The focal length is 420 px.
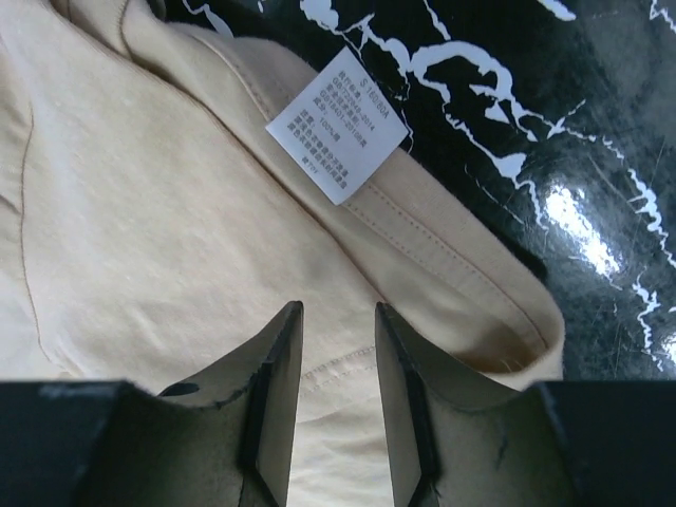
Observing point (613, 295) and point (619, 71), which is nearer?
point (619, 71)

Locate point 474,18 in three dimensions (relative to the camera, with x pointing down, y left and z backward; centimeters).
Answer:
(-6.1, -3.4, -10.4)

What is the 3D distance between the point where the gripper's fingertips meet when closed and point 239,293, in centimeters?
4.4

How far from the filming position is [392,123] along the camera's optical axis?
0.121 metres

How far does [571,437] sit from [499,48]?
10.3 centimetres

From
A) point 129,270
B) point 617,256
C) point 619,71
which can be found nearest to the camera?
point 619,71

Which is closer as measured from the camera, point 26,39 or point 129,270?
point 26,39

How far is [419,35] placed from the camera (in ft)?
0.360

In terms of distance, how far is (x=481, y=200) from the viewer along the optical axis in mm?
127

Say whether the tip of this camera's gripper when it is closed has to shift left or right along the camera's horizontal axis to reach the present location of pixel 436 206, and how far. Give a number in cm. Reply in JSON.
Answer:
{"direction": "right", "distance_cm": 3.1}

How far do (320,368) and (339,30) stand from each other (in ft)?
0.419

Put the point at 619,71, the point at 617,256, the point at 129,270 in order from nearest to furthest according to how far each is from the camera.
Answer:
the point at 619,71, the point at 617,256, the point at 129,270

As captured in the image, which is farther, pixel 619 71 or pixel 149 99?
pixel 149 99

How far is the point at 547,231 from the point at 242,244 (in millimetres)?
104

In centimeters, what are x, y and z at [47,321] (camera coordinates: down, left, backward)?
(3.3, 15.2, -21.0)

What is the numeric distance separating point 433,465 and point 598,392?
0.035 m

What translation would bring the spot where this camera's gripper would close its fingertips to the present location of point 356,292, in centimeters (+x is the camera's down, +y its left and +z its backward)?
(-0.7, -0.7, -0.3)

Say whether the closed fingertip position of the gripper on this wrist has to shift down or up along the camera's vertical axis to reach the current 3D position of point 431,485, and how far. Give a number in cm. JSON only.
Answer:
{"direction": "down", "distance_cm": 1.8}

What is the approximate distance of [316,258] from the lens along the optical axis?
0.148 meters

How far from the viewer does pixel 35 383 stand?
0.115 feet

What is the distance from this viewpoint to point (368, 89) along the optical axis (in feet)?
0.385

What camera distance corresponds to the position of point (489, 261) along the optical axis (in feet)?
0.423

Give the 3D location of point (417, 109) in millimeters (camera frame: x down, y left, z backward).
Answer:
(-43, -22, -119)

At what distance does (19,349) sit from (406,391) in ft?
0.869

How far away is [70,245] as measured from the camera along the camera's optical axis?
0.578 ft

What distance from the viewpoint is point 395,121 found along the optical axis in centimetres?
12.1

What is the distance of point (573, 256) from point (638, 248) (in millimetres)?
17
